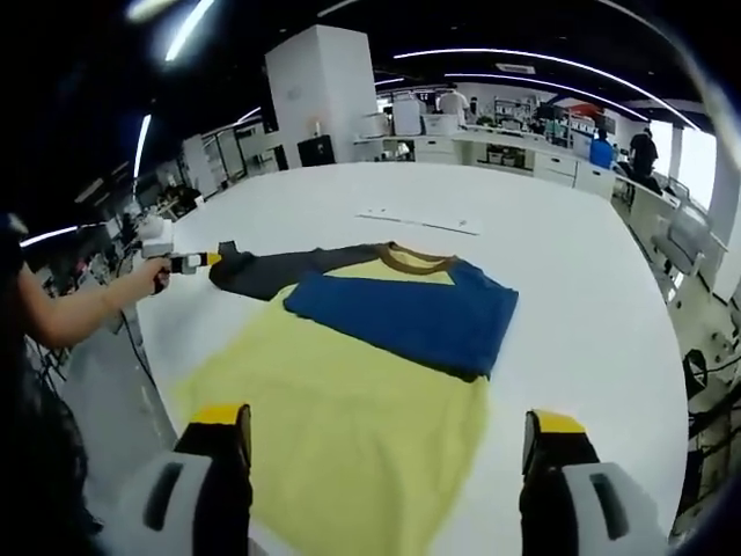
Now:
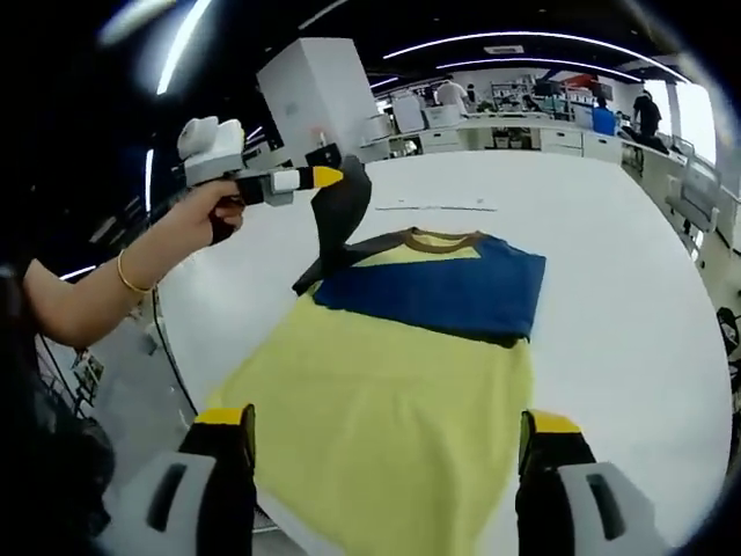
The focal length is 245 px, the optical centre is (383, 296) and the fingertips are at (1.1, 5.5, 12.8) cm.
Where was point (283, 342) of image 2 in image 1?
[250, 343]
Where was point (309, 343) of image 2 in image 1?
[276, 350]
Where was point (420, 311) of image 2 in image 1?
[387, 333]
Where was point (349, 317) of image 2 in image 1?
[316, 329]
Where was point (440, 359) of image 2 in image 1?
[401, 386]
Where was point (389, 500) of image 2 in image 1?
[343, 515]
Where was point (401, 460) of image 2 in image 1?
[356, 479]
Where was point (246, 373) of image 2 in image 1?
[212, 369]
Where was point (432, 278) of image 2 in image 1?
[403, 300]
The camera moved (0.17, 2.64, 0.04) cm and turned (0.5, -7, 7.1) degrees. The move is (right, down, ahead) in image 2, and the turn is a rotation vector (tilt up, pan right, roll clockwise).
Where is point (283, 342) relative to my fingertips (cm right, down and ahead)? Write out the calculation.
Match in image 1: (250, 343)
Lens distortion: too large to triangulate
Depth by eye ≈ 31.7 cm
Right of the camera ≈ -14.0 cm
Down from the camera ≈ 6.4 cm
Offset = (right, down, depth) - fingertips = (-14.0, 6.4, 31.7) - (1.1, 5.5, 12.8) = (-15.1, 0.9, 18.9) cm
Between the fingers? no
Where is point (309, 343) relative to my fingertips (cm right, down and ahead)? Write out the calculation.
Match in image 1: (276, 350)
Lens distortion: too large to triangulate
Depth by eye ≈ 30.1 cm
Right of the camera ≈ -9.5 cm
Down from the camera ≈ 6.0 cm
Offset = (right, down, depth) - fingertips = (-9.5, 6.0, 30.1) - (1.1, 5.5, 12.8) = (-10.6, 0.5, 17.3) cm
Between the fingers? no
